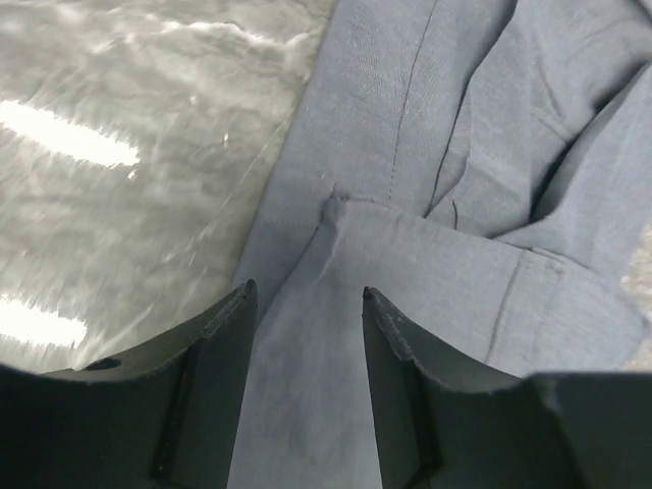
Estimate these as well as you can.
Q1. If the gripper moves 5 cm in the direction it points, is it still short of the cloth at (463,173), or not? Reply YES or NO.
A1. YES

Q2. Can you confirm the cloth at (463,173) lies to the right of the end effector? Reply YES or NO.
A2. YES

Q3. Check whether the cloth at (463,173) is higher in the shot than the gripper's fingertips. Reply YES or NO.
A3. YES

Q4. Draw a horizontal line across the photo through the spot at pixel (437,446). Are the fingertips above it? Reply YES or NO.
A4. YES

